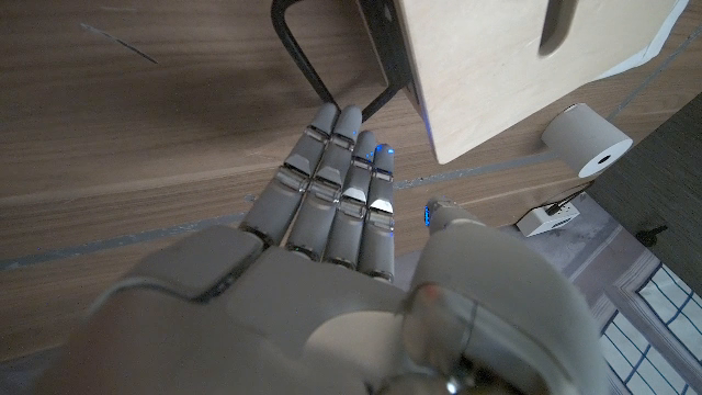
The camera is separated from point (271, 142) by 0.255 m.
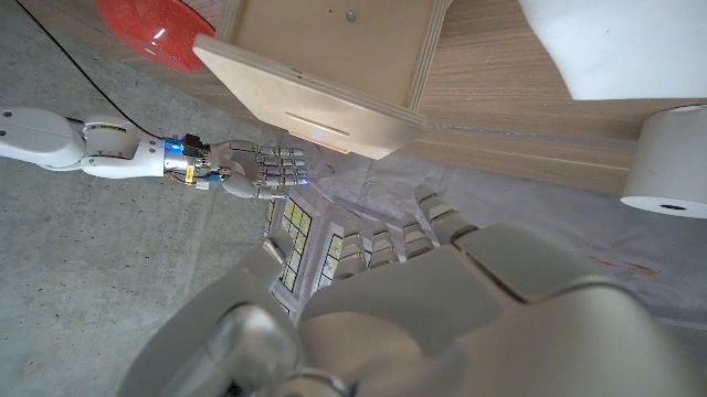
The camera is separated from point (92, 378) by 0.833 m.
